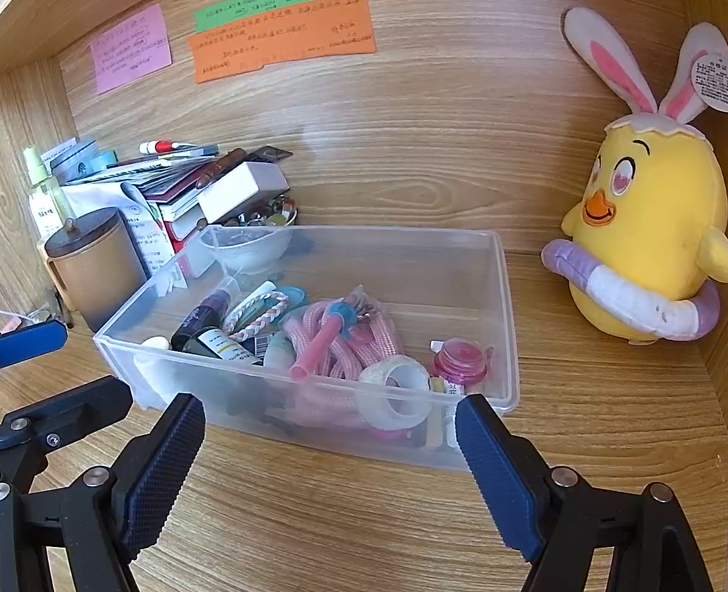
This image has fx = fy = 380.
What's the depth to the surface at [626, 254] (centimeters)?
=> 20.5
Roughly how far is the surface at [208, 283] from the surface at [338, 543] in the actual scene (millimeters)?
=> 254
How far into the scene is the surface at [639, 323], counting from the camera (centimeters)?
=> 18.9
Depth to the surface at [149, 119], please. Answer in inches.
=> 15.4
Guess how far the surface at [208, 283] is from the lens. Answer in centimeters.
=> 33.0
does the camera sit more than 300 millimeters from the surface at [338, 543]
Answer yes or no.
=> No
